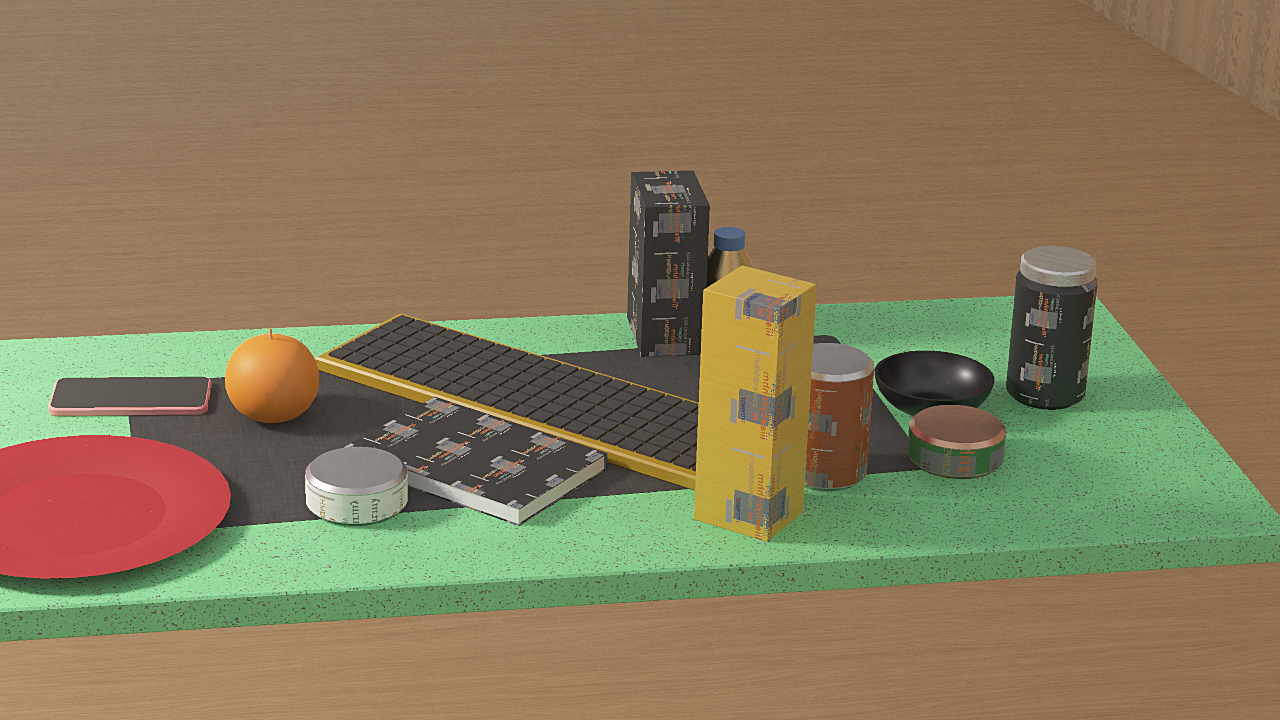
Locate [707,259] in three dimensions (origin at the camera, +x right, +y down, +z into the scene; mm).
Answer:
(63, -94, 2444)

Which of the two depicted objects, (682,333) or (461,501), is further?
(682,333)

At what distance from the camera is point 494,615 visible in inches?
137.78

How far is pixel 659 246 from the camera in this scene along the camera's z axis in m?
2.431

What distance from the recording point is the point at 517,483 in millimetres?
2195

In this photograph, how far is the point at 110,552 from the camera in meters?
2.088

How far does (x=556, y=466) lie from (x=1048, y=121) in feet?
11.038

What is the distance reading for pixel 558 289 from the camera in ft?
14.844

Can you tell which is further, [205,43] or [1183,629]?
[205,43]

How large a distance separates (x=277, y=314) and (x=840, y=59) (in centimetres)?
181.7

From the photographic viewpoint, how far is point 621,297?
4.500m

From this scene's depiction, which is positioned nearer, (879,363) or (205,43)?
(879,363)

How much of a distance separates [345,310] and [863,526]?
7.716 feet

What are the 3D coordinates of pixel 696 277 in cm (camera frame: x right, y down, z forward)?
(5.3, -7.8, 245.0)

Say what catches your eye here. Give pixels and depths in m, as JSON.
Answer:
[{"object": "box", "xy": [754, 401], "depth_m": 2.105}]

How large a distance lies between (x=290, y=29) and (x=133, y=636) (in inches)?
104.62

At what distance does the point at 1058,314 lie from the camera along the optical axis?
2.349 metres

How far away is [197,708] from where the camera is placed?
10.726 feet
